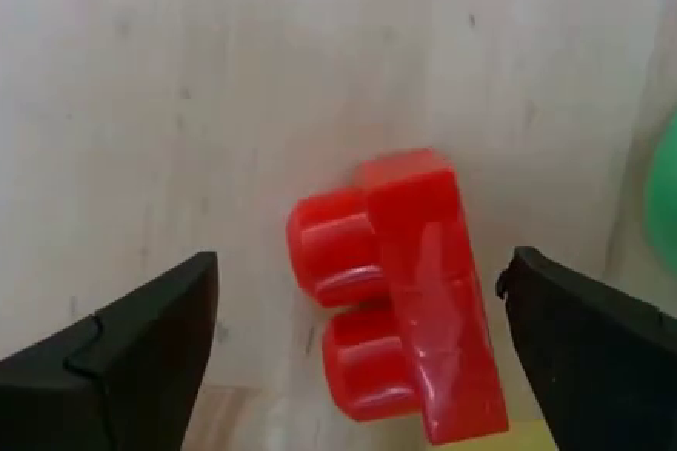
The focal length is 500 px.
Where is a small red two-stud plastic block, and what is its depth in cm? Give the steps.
Position in the image: (379, 242)
Edge pixels: (362, 164), (415, 410)
Size in the image = √((415 − 362)² + (410 − 164)²) = 252 px
Real size ≈ 5.7 cm
Depth = focal length × real size / size in the image = 500 × 5.7 / 252 = 11.3 cm
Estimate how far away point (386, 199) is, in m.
0.101
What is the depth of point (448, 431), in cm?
10.6
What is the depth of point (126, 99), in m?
0.122
